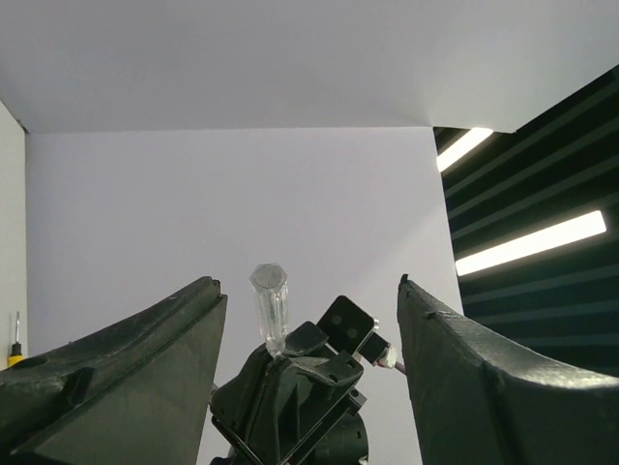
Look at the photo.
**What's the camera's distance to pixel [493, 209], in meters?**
3.223 m from the camera.

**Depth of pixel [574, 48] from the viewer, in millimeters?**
Maybe 808 mm.

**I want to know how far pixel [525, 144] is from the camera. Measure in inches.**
Around 113.5 in.

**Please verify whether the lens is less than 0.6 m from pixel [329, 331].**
yes

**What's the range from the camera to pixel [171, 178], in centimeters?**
That's 90.1 cm.

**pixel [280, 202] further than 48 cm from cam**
yes

